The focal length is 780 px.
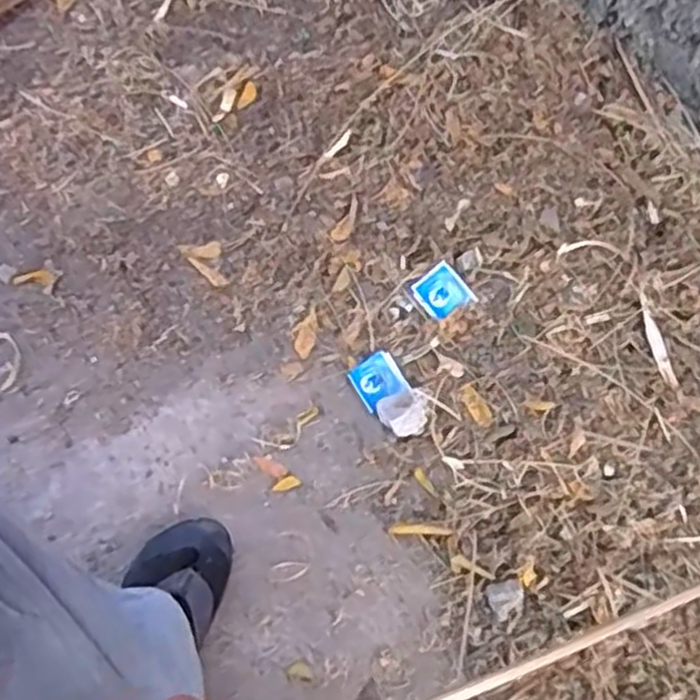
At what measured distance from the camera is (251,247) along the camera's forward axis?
3.428 feet

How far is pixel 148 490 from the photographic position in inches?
35.46

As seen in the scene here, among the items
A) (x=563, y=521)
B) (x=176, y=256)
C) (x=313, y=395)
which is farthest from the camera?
(x=176, y=256)

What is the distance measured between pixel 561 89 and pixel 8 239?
770 millimetres

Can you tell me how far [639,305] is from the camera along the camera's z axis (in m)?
0.92

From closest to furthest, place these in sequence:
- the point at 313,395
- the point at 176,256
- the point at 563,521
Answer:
the point at 563,521
the point at 313,395
the point at 176,256

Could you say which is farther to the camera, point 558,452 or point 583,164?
point 583,164

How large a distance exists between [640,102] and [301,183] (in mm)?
464

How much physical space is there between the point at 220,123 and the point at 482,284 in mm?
441

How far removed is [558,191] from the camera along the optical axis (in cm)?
100.5

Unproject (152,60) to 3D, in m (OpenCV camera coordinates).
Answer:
(-0.279, -0.411, 1.174)

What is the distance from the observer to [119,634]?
64.8cm

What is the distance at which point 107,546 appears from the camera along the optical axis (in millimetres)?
865

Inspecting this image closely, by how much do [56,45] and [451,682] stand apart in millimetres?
1069

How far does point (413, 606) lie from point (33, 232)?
2.337 ft

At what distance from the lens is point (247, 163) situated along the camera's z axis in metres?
1.09

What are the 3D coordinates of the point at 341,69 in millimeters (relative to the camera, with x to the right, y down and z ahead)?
(-9, -386, 1117)

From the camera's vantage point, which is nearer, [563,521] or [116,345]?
[563,521]

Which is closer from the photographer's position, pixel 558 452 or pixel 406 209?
pixel 558 452

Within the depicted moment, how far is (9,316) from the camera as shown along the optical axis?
1042 millimetres

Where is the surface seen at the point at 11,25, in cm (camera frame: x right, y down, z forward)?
(-51.0, -48.8, 126.4)

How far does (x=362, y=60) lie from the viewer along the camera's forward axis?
1.11 meters

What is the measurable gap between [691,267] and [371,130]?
0.45 m
